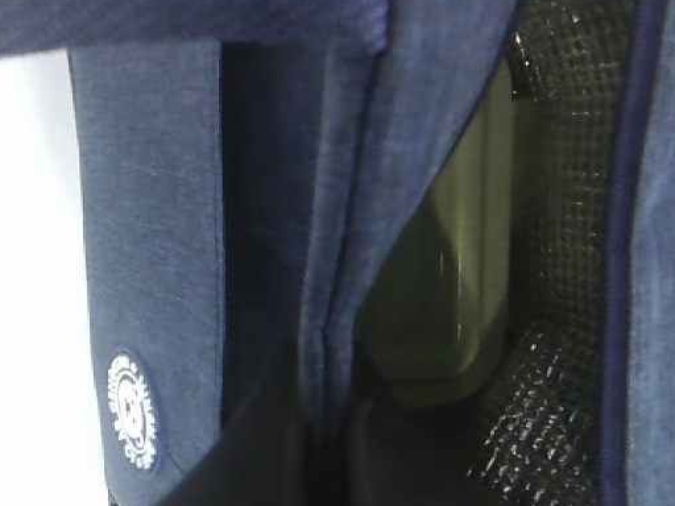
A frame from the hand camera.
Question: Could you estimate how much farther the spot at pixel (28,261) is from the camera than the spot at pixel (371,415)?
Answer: 15.9 cm

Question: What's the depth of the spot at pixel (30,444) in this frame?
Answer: 26.5 cm

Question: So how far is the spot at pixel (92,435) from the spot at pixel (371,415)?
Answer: 22.0 cm

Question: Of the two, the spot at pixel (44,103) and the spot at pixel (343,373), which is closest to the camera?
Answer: The spot at pixel (343,373)

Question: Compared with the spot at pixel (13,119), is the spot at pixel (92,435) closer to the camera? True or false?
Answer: False

